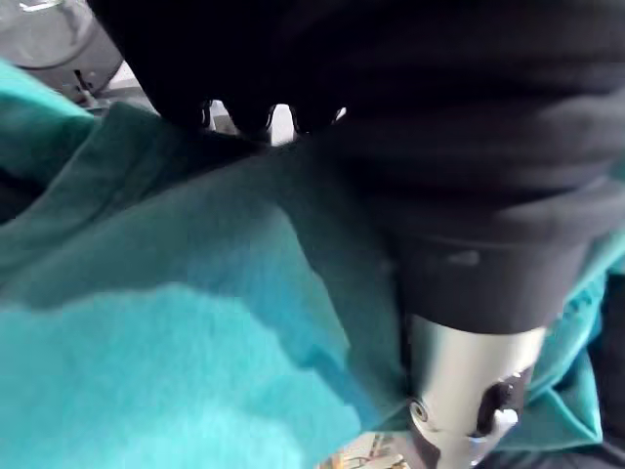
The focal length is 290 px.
<question>How long would a straight line from point column 175, row 410 to point column 512, row 311 be? (Unit: centimeters)</question>
<answer>8.0 centimeters</answer>
<question>Checking: how far is point column 104, row 428 from my camera right now? (Unit: centimeters)</question>
<answer>6.6 centimeters</answer>
<question>how far between point column 133, row 330 and point column 63, row 260
(Unit: centimeters)</question>
<answer>2.7 centimeters</answer>
<question>What distance is there between point column 218, row 416 and point column 140, row 399? (Unit: centimeters)</question>
<answer>1.8 centimeters</answer>
